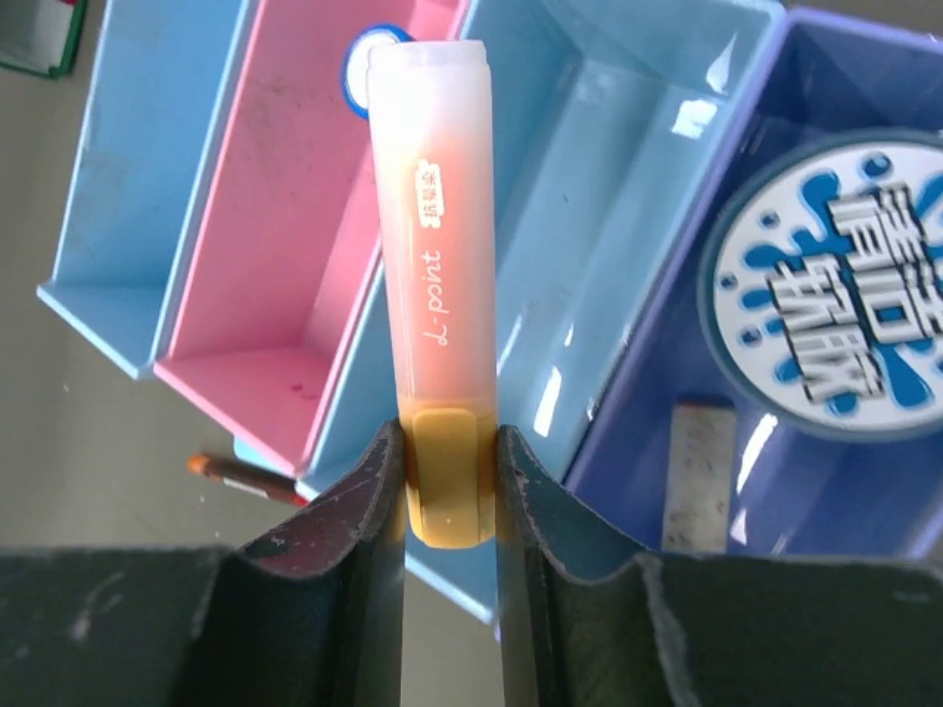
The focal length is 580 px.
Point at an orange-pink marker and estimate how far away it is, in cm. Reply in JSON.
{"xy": [428, 87], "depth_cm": 10.3}
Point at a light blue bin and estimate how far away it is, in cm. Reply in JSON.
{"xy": [168, 59], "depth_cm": 23.6}
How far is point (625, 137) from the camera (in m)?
0.202
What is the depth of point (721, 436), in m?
0.193
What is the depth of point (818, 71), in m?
0.136
